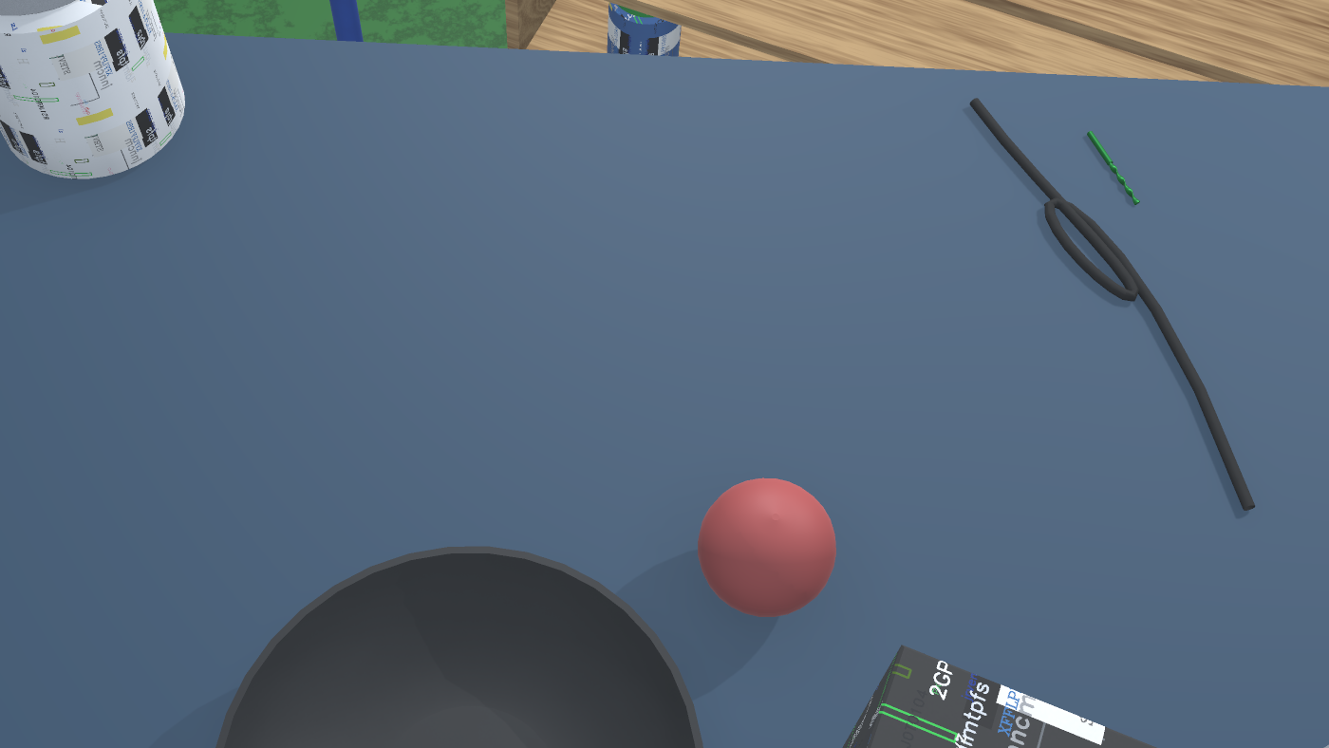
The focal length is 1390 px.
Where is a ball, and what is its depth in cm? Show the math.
Position in the image: (766, 547)
Opposite edges: (767, 478), (767, 616)
Span in pixels = 616 − 478 = 138 px
Physical span ≈ 5.5 cm
Depth = focal length × physical span ÷ span in pixels = 1390 × 5.5 ÷ 138 = 55.4 cm
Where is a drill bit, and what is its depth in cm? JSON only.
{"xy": [1112, 165], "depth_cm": 72.8}
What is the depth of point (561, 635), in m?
0.559
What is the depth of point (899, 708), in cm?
35.5
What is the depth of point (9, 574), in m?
0.577
